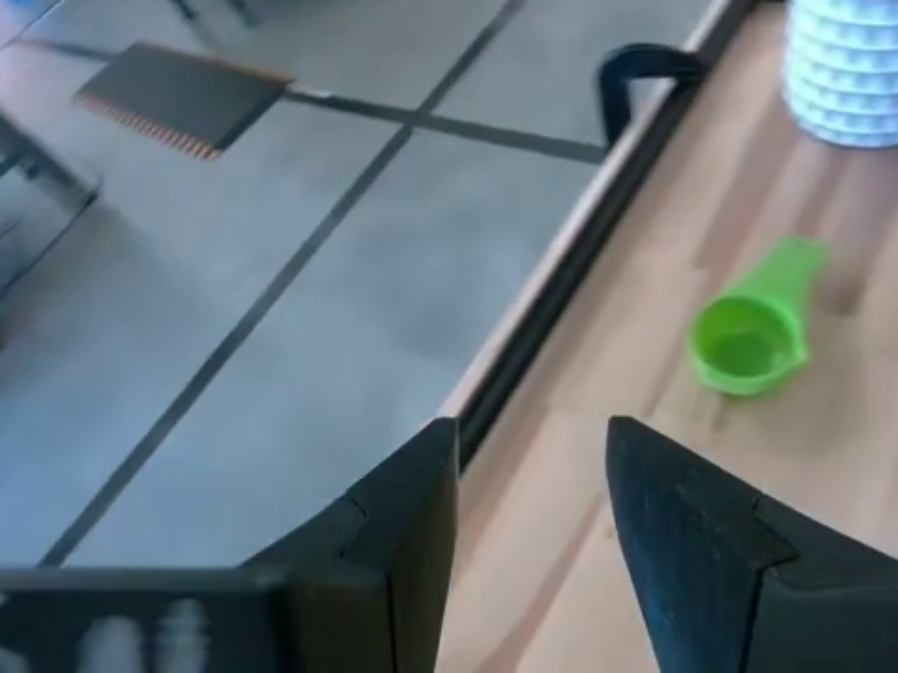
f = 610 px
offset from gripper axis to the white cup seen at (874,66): 25.4 cm right / 9.3 cm up.
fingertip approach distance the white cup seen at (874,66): 35.2 cm.
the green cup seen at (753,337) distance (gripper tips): 34.2 cm.
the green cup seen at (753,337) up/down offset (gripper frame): 8.0 cm down.
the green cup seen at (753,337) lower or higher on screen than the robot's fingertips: Higher.
